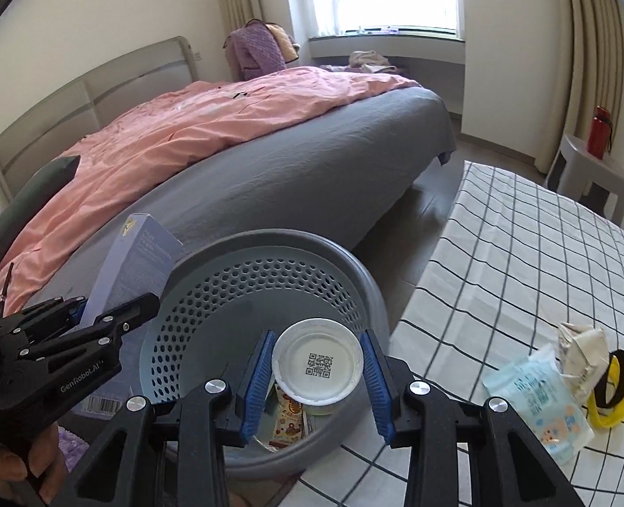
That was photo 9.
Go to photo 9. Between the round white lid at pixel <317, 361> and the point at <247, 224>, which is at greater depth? the point at <247, 224>
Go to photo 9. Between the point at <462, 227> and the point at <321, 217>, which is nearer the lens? the point at <462, 227>
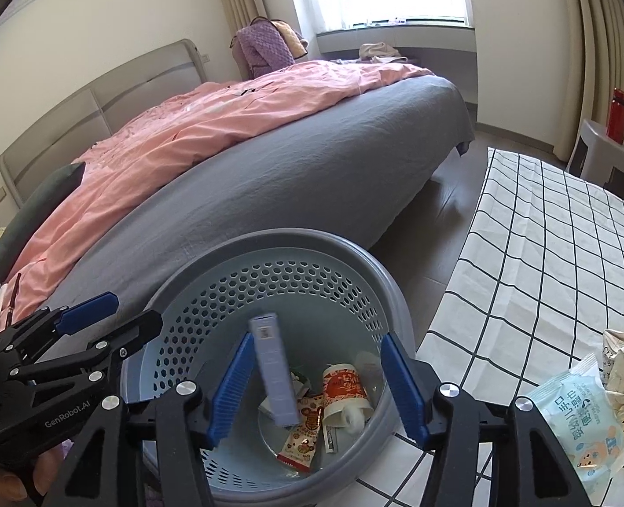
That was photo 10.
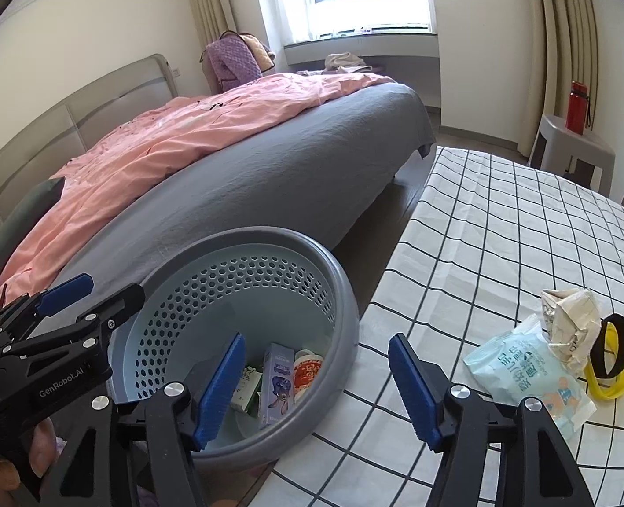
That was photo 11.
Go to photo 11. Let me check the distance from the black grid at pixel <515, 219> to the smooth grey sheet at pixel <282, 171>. roughly 0.385 m
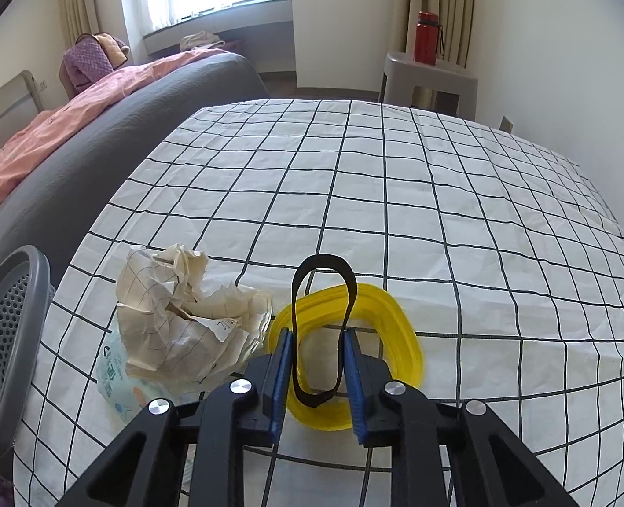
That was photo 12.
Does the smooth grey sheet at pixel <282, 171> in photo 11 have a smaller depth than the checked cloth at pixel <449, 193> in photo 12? no
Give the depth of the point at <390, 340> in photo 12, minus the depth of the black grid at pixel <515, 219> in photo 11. -0.145 m
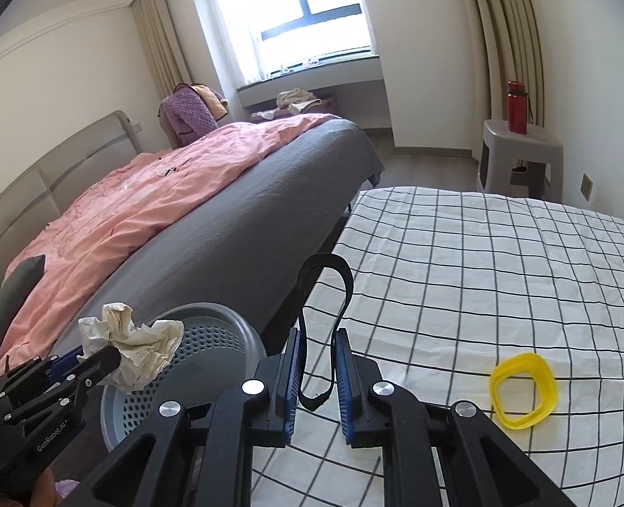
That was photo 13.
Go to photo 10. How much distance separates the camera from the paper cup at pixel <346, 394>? roughly 0.326 m
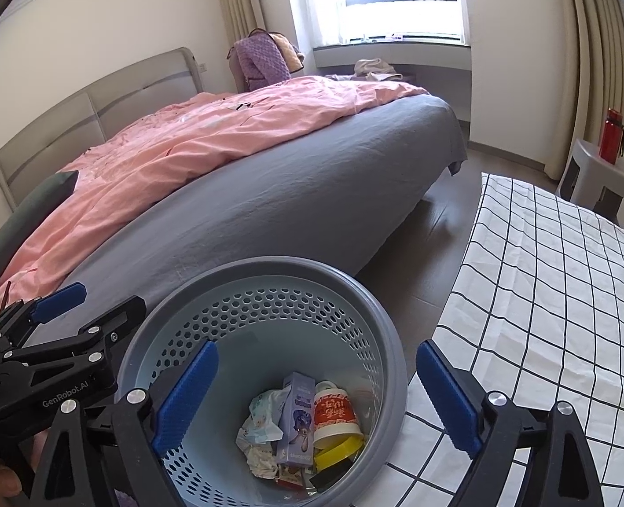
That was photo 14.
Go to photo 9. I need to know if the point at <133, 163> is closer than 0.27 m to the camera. no
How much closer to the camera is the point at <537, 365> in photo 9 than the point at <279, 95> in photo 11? 0.484 m
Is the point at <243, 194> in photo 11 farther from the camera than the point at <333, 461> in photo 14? yes
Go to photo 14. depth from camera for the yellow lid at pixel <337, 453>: roughly 0.300 m
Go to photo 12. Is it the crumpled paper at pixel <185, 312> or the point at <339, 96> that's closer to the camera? the crumpled paper at pixel <185, 312>
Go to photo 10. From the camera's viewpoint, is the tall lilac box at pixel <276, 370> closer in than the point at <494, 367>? no
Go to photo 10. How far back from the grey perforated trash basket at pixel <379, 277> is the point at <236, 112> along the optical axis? roughly 0.292 m
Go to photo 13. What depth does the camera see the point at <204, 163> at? roughly 0.709 m
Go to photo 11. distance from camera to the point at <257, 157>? roughly 0.469 m
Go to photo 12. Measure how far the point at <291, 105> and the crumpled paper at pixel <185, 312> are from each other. roughly 0.365 m
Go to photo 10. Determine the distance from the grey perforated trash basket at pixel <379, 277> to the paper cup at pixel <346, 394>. roughly 0.209 m
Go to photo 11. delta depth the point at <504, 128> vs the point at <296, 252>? roughly 1.032 m
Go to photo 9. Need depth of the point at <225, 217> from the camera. roughly 0.378 m
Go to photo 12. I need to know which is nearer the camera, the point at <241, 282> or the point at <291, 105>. the point at <241, 282>
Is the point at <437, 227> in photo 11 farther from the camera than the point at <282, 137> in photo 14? no
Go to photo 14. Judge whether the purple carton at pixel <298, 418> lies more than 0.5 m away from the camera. no
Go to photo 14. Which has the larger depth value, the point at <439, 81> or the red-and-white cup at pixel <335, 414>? the point at <439, 81>
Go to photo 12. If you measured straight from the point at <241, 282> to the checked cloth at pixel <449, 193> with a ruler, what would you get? roughly 0.196 m
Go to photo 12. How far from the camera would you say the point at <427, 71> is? roughly 0.590 m
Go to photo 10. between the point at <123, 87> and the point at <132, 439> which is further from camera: the point at <123, 87>
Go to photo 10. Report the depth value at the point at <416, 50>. roughly 1.608 m
